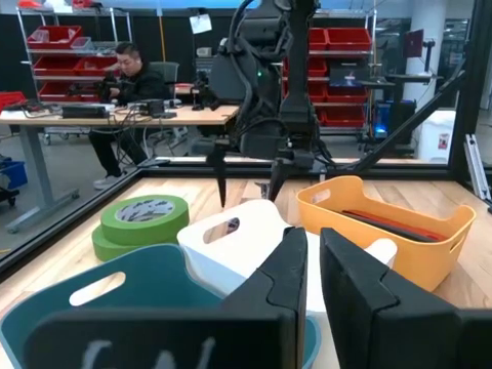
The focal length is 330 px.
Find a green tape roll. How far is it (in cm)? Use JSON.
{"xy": [144, 220], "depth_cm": 45.1}
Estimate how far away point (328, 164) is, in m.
0.78
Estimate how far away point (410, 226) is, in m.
0.47
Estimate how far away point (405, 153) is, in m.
4.08
